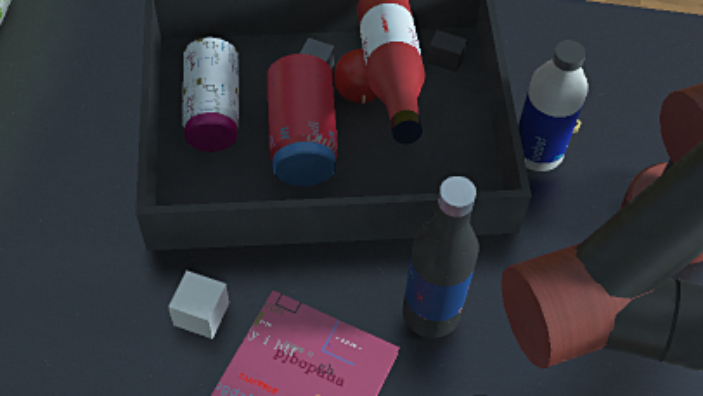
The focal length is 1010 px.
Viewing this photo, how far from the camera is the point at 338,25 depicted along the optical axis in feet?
4.02

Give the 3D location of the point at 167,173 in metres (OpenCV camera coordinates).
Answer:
(-0.205, -0.027, 1.120)

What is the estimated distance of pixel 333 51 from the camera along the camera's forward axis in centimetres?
118.3

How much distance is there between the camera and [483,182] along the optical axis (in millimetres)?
1126

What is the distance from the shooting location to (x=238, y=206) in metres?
1.01

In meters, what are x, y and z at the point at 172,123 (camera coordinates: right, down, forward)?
(-0.205, -0.085, 1.156)

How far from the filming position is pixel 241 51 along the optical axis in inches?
47.88

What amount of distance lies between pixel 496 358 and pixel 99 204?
0.46m

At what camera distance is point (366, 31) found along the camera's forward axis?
110.6cm

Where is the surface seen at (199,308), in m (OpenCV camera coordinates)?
(-0.149, 0.109, 0.989)

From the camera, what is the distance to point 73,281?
1.05m

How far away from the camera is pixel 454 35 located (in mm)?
1238

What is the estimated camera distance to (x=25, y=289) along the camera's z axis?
1042 millimetres
